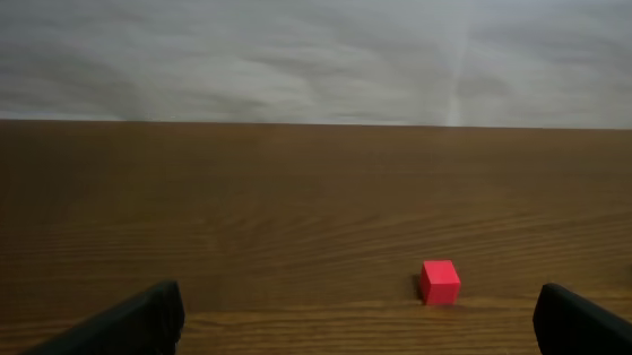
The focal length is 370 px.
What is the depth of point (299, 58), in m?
0.581
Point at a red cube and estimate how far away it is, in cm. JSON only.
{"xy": [438, 278], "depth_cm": 30.8}
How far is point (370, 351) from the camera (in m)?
0.273
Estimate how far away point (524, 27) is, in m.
0.591
